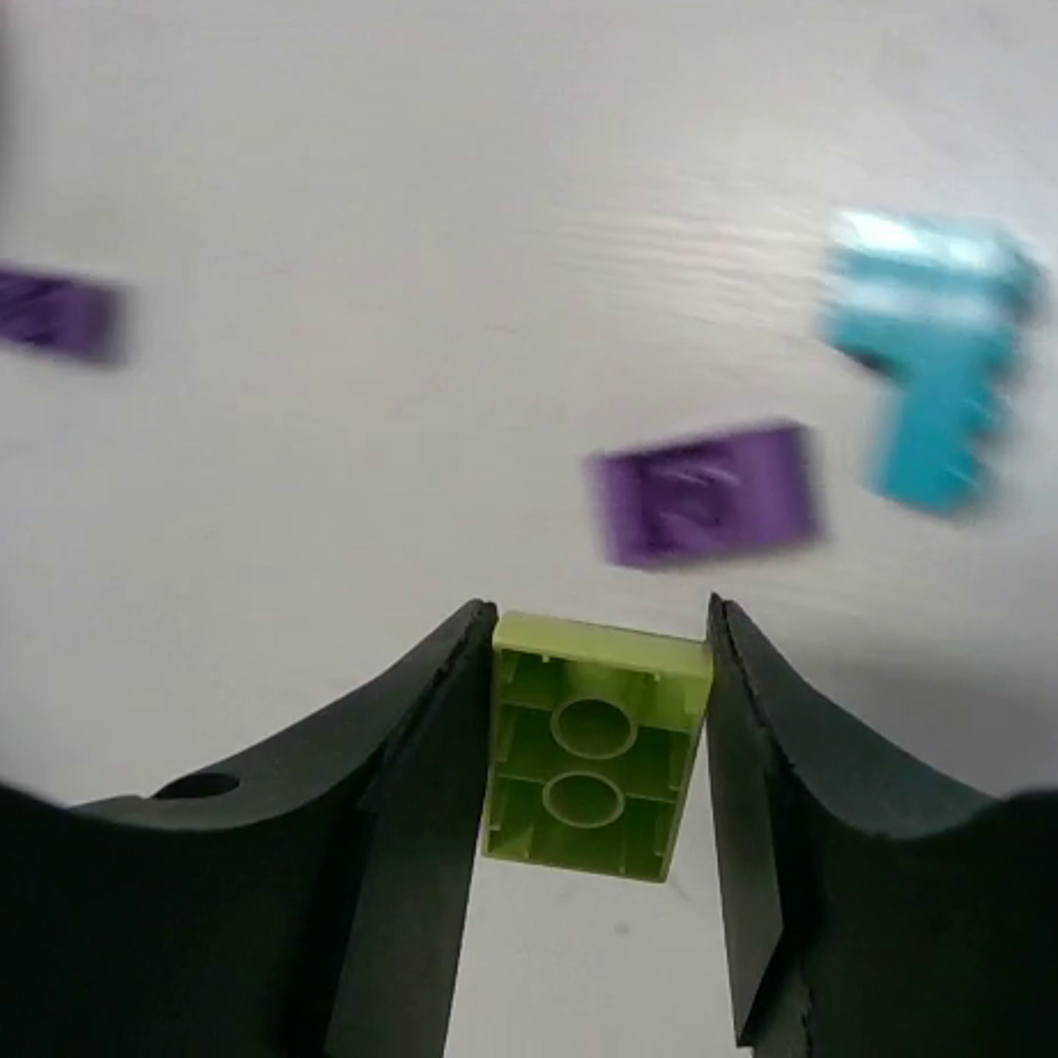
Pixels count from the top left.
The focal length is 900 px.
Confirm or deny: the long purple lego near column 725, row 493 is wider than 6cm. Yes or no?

no

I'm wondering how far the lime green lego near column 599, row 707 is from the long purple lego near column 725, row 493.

11.5cm

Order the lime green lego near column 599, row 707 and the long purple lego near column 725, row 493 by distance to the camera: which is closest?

the lime green lego

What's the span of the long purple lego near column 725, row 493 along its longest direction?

5.8cm

